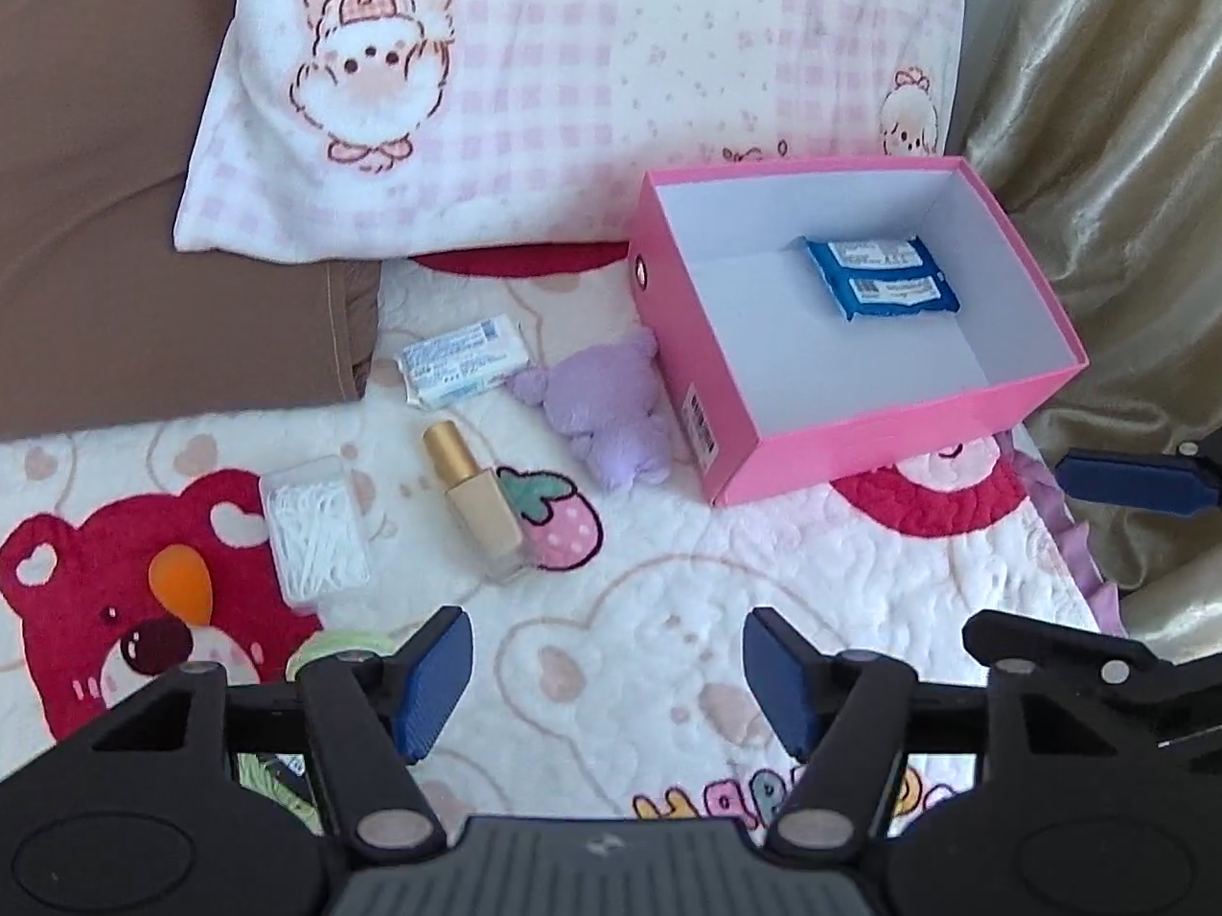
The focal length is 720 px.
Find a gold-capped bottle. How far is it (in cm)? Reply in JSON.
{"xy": [478, 502], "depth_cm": 43.4}
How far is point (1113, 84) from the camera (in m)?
0.556
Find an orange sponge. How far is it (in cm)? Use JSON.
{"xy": [180, 583], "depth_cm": 38.2}
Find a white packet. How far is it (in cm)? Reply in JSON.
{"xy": [464, 358], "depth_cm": 47.2}
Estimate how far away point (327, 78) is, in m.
0.348
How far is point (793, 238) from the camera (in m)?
0.552
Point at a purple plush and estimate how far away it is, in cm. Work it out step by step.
Position in the image: (607, 414)
Endpoints: (578, 352), (628, 488)
Span in pixels = sqrt((628 - 578)^2 + (488 - 352)^2) = 145 px
Physical span ≈ 9.6 cm
Depth = focal length * physical span / span in pixels = 720 * 9.6 / 145 = 47.7 cm
